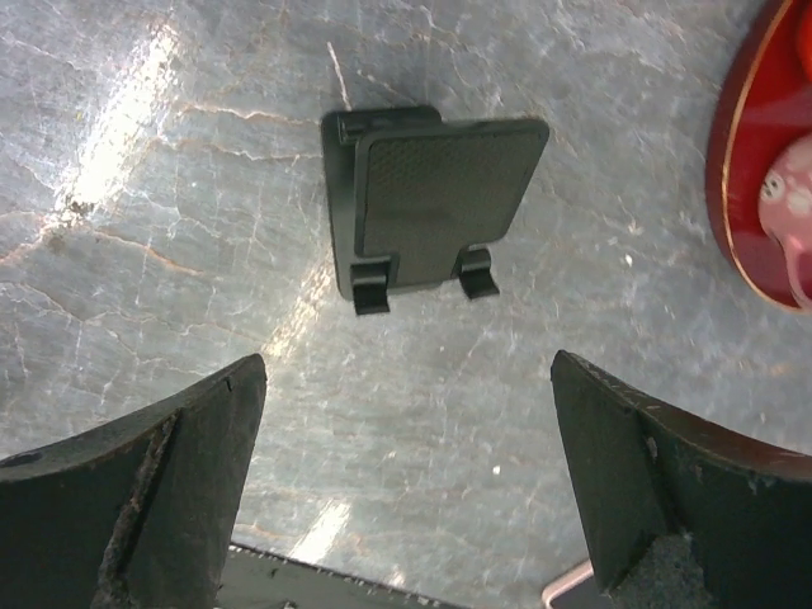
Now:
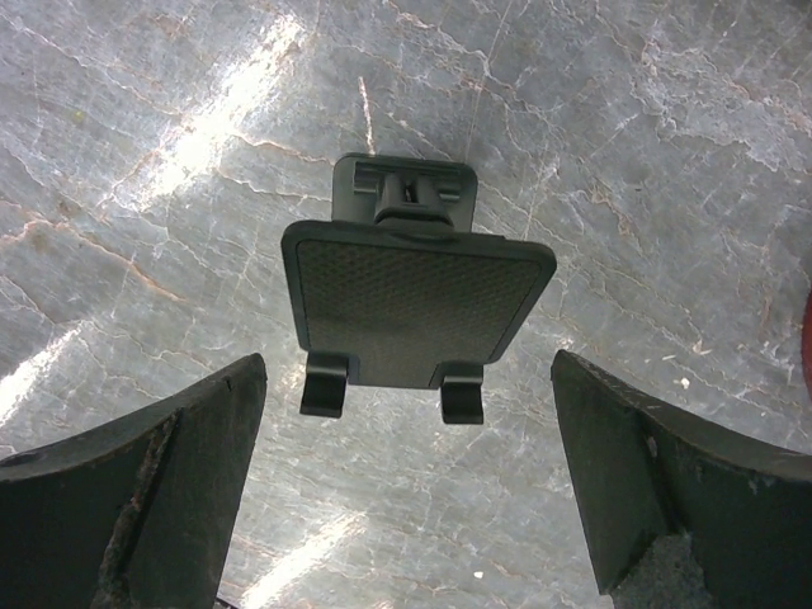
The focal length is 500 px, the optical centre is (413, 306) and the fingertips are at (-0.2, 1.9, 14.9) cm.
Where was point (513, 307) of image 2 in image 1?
[519, 179]
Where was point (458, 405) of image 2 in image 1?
[478, 284]
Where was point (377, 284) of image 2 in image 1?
[423, 174]
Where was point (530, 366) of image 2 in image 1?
[507, 271]
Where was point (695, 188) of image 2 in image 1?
[608, 95]
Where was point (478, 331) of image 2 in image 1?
[493, 207]
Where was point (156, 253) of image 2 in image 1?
[170, 233]
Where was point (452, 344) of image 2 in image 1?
[472, 224]
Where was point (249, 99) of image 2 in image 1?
[235, 77]
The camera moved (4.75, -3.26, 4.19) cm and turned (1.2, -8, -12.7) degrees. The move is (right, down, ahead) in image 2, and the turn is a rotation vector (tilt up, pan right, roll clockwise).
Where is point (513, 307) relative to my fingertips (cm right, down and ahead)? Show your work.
In image 1: (519, 179)
Lens distortion: small
With the camera's turn undone = (519, 179) rotated by (-1.2, 8, 12.7) degrees = (619, 220)
Parallax in x = 619 - 513 = 106 px
Pixels from centre = 619 - 413 = 206 px
Depth = (focal length * move right - pixels from centre * move ahead) / parallax = (500 * 4.75 - 206 * 4.19) / 106 = (2375 - 863.14) / 106 = 1511.86 / 106 = 14.3 cm
Right of the camera = (x - centre x) * depth / focal length = (513 - 413) * 14.3 / 500 = 2.9 cm
Down from the camera = (y - centre y) * depth / focal length = (307 - 306) * 14.3 / 500 = 0.0 cm
Offset = (right, down, depth) - fingertips = (2.9, 0.0, 14.3) - (-0.2, 1.9, 14.9) = (3.1, -1.9, -0.6) cm
Between the fingers? maybe
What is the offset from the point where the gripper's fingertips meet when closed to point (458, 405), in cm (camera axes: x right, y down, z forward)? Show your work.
In image 1: (478, 284)
Lens distortion: small
With the camera's turn undone = (478, 284) rotated by (-1.2, 8, 12.7) degrees = (552, 317)
Parallax in x = 552 - 458 = 94 px
Pixels from centre = 552 - 413 = 139 px
Depth = (focal length * move right - pixels from centre * move ahead) / parallax = (500 * 4.75 - 139 * 4.19) / 94 = (2375 - 582.41) / 94 = 1792.59 / 94 = 19.1 cm
Right of the camera = (x - centre x) * depth / focal length = (458 - 413) * 19.1 / 500 = 1.7 cm
Down from the camera = (y - centre y) * depth / focal length = (405 - 306) * 19.1 / 500 = 3.8 cm
Offset = (right, down, depth) - fingertips = (1.7, 3.8, 19.1) - (-0.2, 1.9, 14.9) = (1.9, 1.9, 4.2) cm
Between the fingers? no
